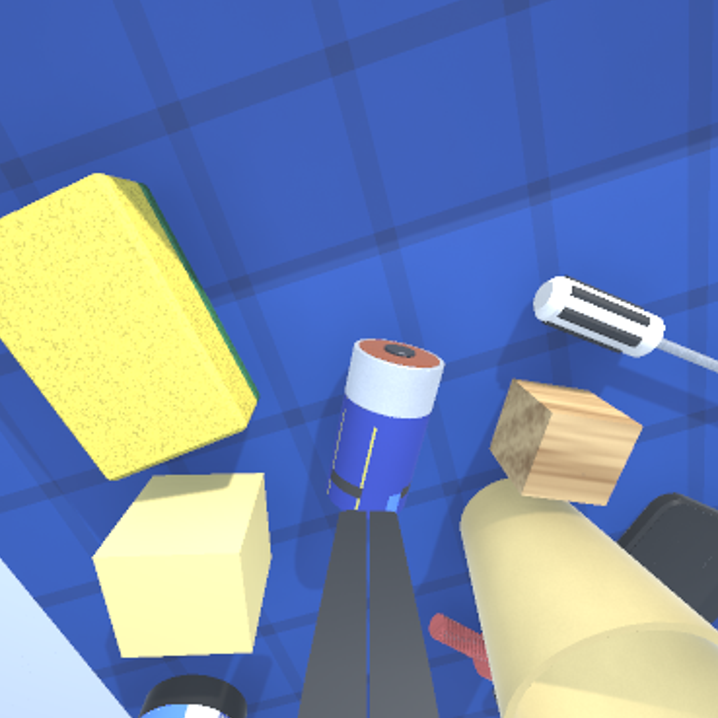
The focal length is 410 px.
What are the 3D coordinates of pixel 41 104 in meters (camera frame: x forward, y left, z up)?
(0.136, 0.099, 0.079)

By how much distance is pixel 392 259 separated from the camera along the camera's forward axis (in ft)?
0.504

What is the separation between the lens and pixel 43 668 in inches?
44.89

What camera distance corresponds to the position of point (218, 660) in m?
0.210

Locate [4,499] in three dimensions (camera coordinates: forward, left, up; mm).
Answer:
(176, 154, -63)

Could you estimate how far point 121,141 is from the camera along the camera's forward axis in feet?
0.457

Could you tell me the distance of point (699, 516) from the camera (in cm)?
18.5

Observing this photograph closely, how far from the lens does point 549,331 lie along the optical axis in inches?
6.46

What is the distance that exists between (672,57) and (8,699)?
193.0 centimetres

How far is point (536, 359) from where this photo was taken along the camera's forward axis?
167mm

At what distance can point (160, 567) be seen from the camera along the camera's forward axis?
5.20 inches

